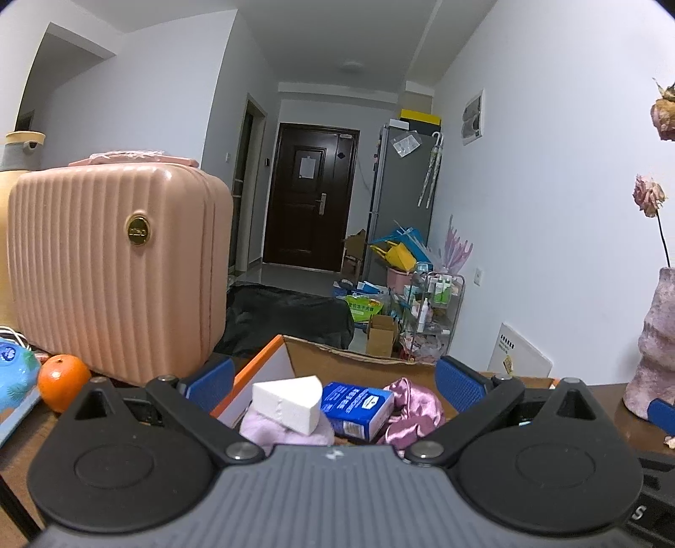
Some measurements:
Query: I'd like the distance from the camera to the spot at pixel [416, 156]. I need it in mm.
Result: ~2582 mm
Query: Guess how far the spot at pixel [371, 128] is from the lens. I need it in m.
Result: ~4.08 m
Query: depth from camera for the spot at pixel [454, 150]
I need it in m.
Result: ~2.19 m
